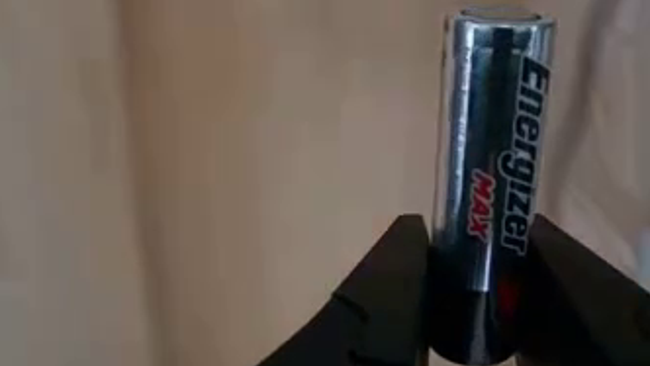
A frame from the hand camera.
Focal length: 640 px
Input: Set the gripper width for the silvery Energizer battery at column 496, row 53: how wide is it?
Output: 0.5 inches
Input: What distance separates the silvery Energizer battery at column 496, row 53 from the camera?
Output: 3.1 inches
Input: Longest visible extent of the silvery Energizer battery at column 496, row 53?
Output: 1.5 inches
